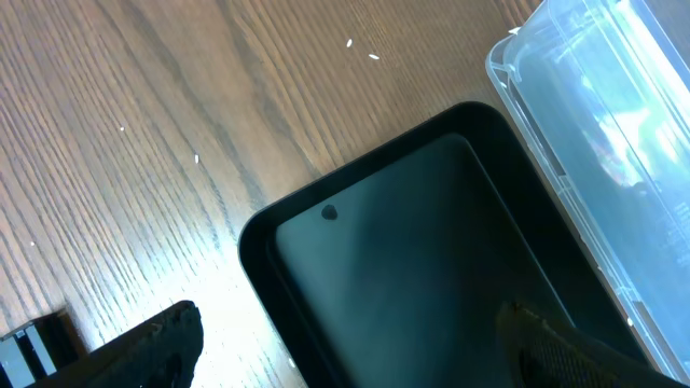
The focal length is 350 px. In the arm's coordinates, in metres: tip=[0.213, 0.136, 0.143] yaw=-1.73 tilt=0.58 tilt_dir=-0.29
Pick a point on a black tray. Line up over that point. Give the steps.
Black tray: at (423, 237)
Going straight down, the gripper lands at: (327, 267)
Offset right in the picture ≈ 0.069 m
Offset up in the picture ≈ 0.022 m
Picture right, in the arm's axes = (cos(yaw), sin(yaw)) = (cos(-1.73), sin(-1.73)) = (-0.159, -0.987)
Picture up, in the arm's axes = (-sin(yaw), cos(yaw)) = (0.987, -0.159)
Move = offset right × picture right + offset up × picture up = 0.069 × (-0.159, -0.987) + 0.022 × (0.987, -0.159) = (0.011, -0.072) m
Target = tip + move = (0.213, 0.136) + (0.011, -0.072) = (0.224, 0.064) m
Length of the move = √(0.011² + (-0.072)²) = 0.073 m
Lined up already (within 0.02 m)? 0.073 ≥ 0.02, so no
